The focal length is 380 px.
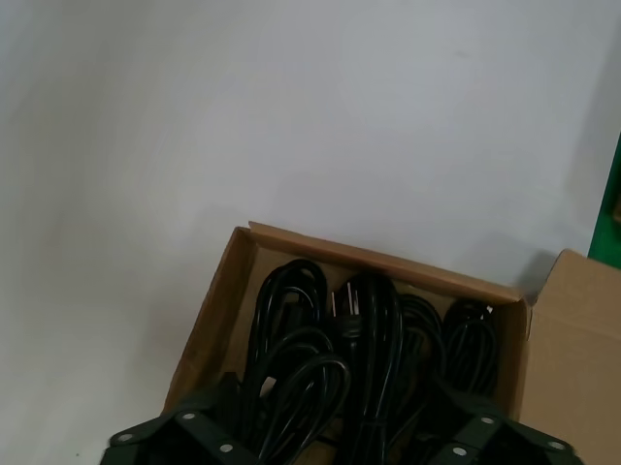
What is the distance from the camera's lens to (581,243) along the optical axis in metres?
0.289

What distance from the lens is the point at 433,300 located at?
267 millimetres

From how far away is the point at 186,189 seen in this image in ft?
0.965

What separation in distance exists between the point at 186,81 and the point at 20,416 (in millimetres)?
274

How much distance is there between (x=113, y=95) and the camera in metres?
0.309

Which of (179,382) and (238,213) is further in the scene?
(238,213)

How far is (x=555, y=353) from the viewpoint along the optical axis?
0.768 ft

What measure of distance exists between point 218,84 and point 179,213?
4.42 inches

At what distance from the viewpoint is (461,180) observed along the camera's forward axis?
0.298 meters

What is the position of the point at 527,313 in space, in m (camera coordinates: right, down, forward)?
(0.134, 0.049, 0.236)

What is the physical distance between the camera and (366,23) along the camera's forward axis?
32.3cm

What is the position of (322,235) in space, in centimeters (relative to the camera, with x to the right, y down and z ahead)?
(0.8, 0.1, 28.8)

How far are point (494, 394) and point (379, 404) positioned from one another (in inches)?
3.16

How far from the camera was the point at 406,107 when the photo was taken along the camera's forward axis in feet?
1.013

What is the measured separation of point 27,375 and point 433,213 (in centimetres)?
31.6

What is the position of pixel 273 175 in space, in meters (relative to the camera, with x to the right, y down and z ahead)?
(-0.031, -0.046, 0.297)

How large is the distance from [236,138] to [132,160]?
0.083 metres

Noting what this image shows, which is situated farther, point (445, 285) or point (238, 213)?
point (238, 213)

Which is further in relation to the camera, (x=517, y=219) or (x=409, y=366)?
(x=517, y=219)

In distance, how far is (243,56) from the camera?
0.317 metres

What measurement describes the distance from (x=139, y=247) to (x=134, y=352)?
0.076 m
